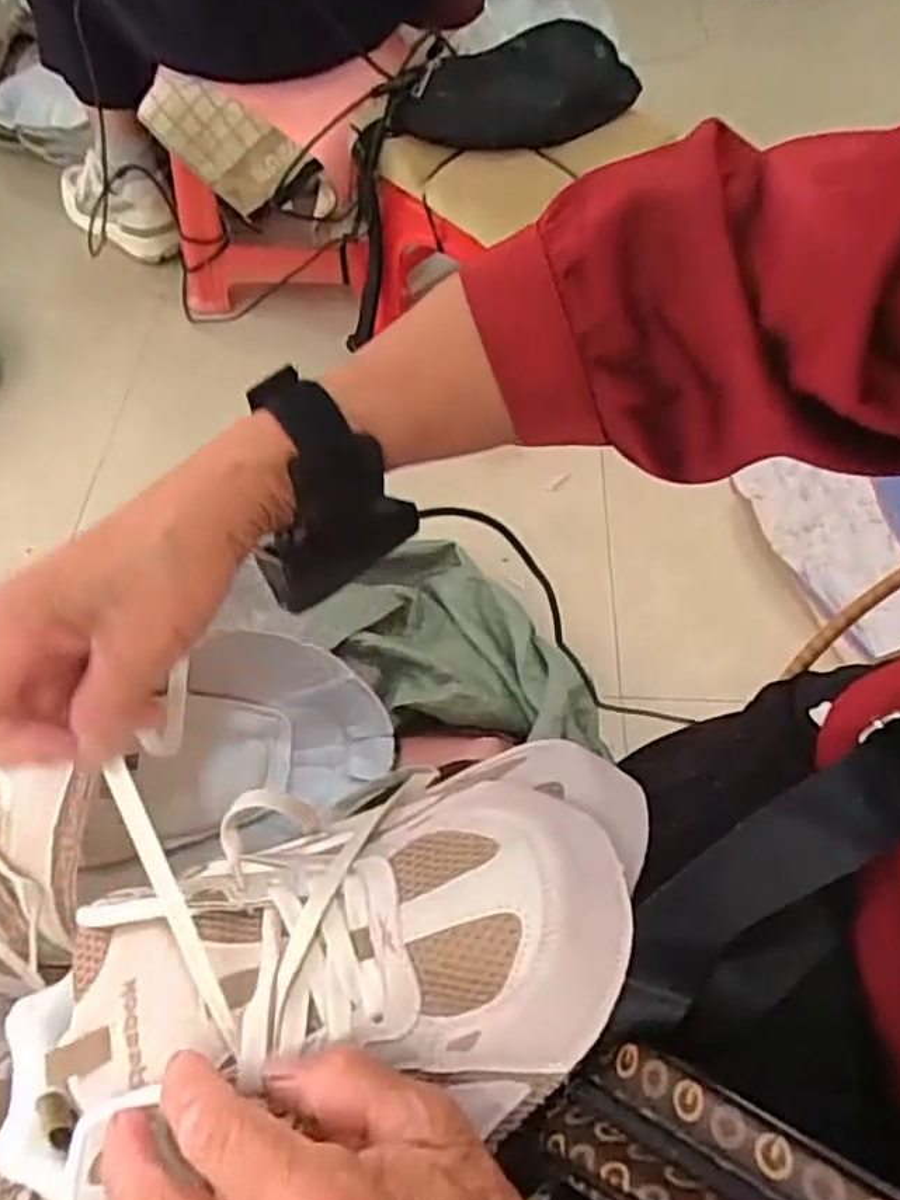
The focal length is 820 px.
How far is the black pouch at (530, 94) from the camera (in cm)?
85.5
